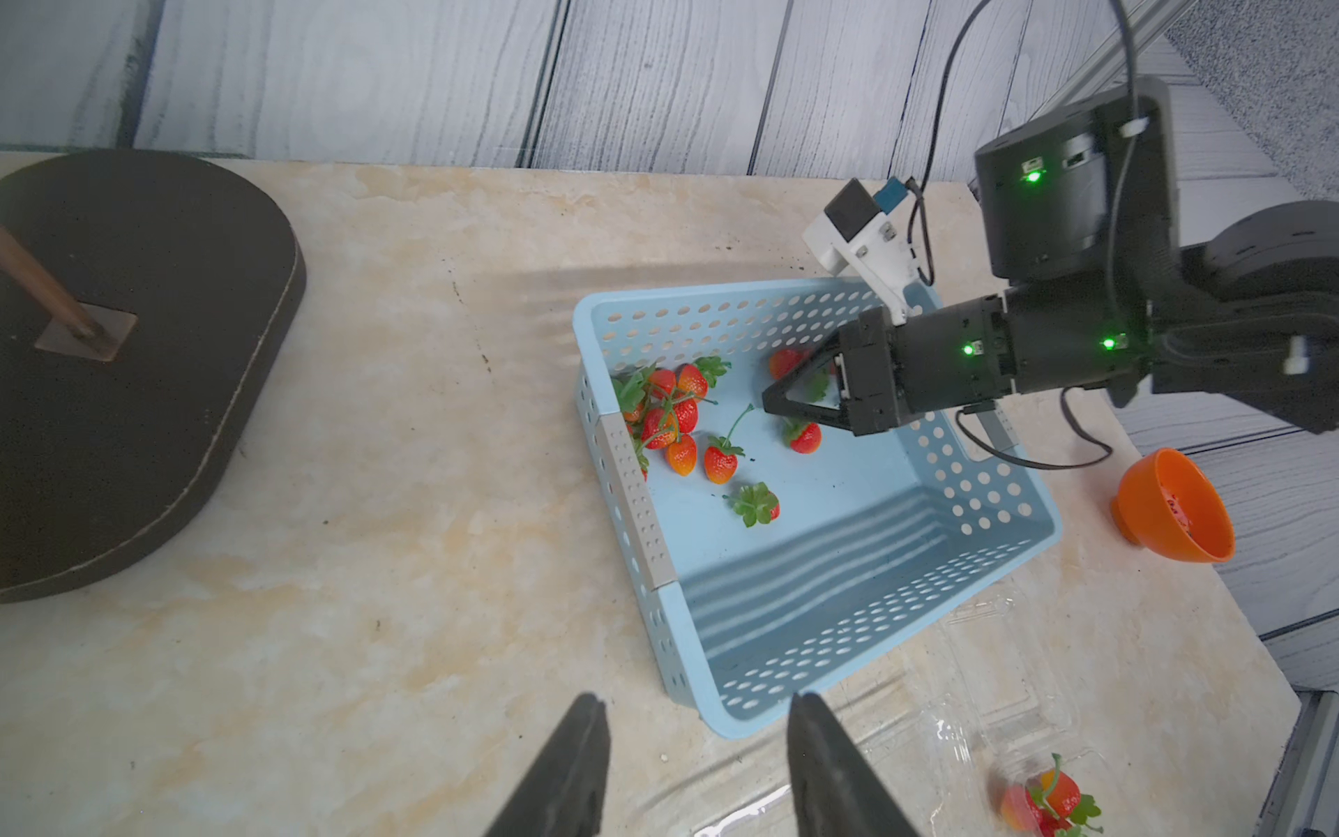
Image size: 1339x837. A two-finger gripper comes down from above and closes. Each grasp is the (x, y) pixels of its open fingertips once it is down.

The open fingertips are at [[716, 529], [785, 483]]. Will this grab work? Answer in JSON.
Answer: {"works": true}

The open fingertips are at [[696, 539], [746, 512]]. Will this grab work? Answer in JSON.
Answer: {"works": false, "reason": "finger_hits_object"}

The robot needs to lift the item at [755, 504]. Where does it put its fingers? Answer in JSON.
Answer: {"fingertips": [[719, 534], [785, 481]]}

